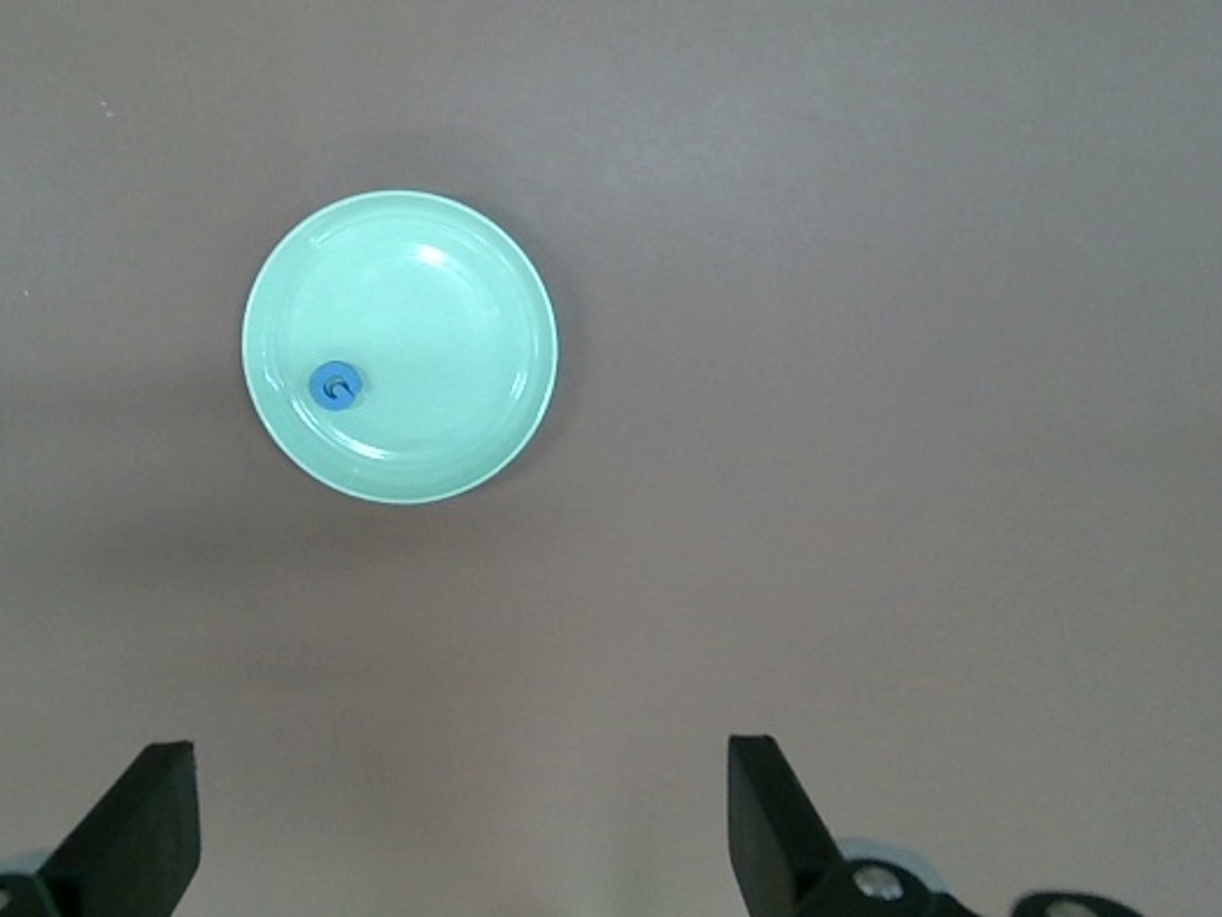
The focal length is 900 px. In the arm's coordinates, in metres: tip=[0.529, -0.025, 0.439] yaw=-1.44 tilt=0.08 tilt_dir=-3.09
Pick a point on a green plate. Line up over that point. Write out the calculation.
Green plate: at (401, 333)
Where the gripper would land: (502, 388)
Gap right in the image ≈ -0.065 m
Gap up in the image ≈ 0.037 m
Image right, in the arm's axes = (cos(yaw), sin(yaw)) = (cos(-1.44), sin(-1.44)) = (0.130, -0.991)
Image up, in the arm's axes = (-sin(yaw), cos(yaw)) = (0.991, 0.130)
Move = gap right × image right + gap up × image up = -0.065 × (0.130, -0.991) + 0.037 × (0.991, 0.130) = (0.028, 0.069) m
Target = tip + move = (0.529, -0.025) + (0.028, 0.069) = (0.557, 0.044) m
Length of the move = √(0.028² + 0.069²) = 0.074 m
Lined up to begin with (within 0.02 m)? 0.074 ≥ 0.02, so no
